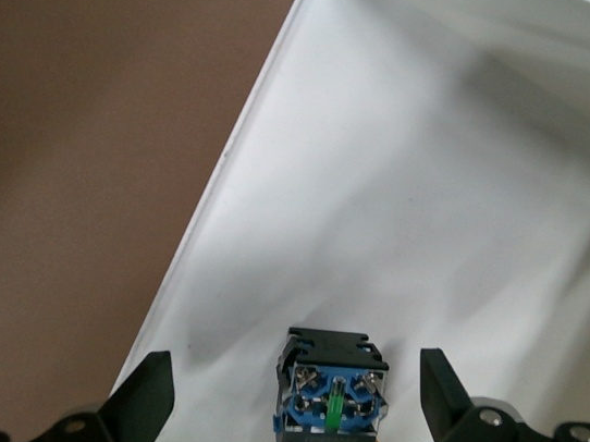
(1) For a straight-on approach to the button located at (331,392), what lateral and vertical repositioning does the gripper need first?
Solution: right by 1.3 cm, down by 0.5 cm
